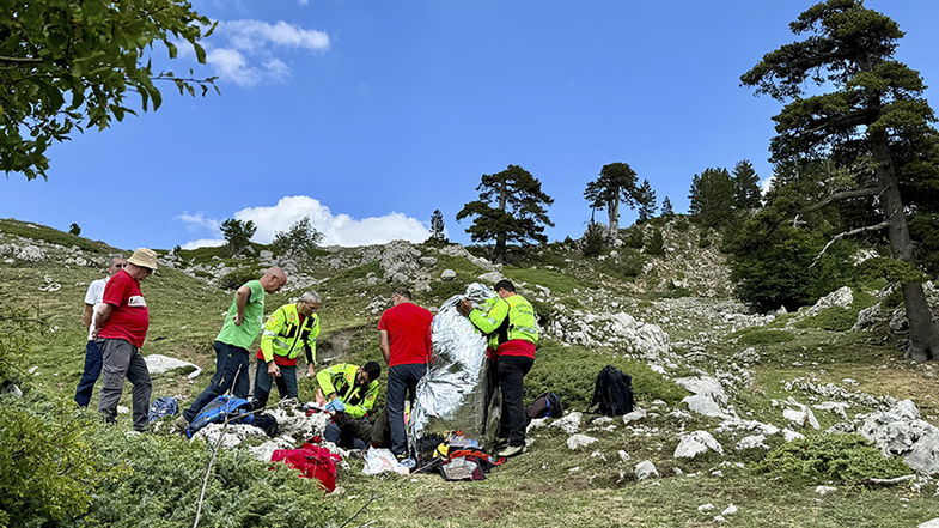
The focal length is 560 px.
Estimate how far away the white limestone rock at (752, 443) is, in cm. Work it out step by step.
Edge pixels: (734, 447), (769, 446)
Physical size ~ 37.3 cm
Size in the image = sqrt((769 - 734)**2 + (447 - 446)**2) = 35 px
Distance = focal length * physical size / size in the image = 560 * 37.3 / 35 = 596.8 cm
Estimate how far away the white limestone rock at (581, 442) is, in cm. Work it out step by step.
Edge pixels: (566, 443), (597, 439)
Physical size ~ 38.9 cm
Size in the image = sqrt((597 - 566)**2 + (443 - 439)**2) = 31 px
Distance = focal length * physical size / size in the image = 560 * 38.9 / 31 = 702.7 cm
